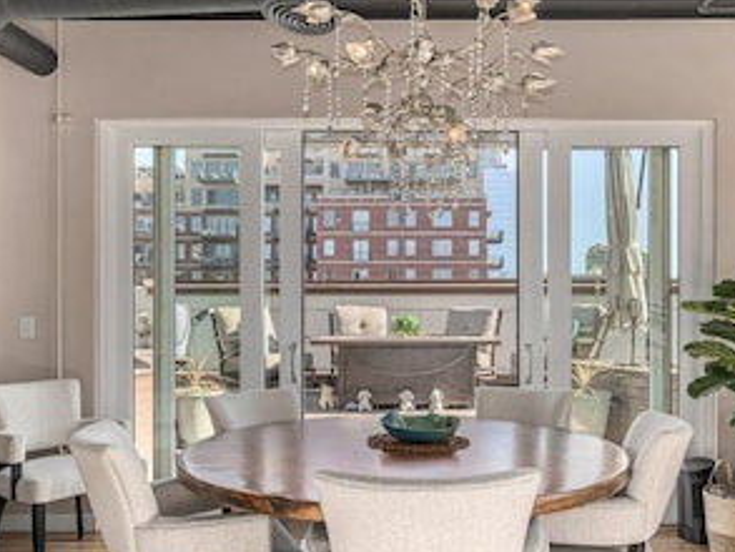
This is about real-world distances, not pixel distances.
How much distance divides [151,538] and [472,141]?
1687 mm

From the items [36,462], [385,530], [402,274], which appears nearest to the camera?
[385,530]

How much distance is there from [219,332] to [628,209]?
99.9 inches

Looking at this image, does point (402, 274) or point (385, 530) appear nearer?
point (385, 530)

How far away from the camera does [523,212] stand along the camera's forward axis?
468 centimetres

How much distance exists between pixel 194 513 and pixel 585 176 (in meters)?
2.98

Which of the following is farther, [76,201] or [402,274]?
[402,274]

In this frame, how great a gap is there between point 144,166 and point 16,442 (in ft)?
5.84

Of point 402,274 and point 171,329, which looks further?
point 402,274

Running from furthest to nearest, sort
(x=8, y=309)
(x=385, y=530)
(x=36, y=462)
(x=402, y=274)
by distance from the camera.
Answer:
(x=402, y=274)
(x=8, y=309)
(x=36, y=462)
(x=385, y=530)

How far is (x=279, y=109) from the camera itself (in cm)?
471

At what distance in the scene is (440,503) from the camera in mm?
1701

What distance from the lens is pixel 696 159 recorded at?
4.62 m

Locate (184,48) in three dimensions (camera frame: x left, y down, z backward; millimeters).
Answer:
(1036, -1298, -4792)

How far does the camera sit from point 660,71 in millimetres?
4572

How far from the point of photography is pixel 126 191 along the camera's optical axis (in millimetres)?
4873

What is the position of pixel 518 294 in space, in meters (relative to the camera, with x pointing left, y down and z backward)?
(-0.90, 0.12, -4.71)

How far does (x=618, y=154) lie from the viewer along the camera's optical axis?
4.70 m

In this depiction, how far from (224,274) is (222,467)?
248cm

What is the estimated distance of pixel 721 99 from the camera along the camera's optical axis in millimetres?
4532

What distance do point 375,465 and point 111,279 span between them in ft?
9.31

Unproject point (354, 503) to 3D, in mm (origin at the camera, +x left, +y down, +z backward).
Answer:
(23, 497, -1739)

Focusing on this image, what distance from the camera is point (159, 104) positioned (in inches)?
188
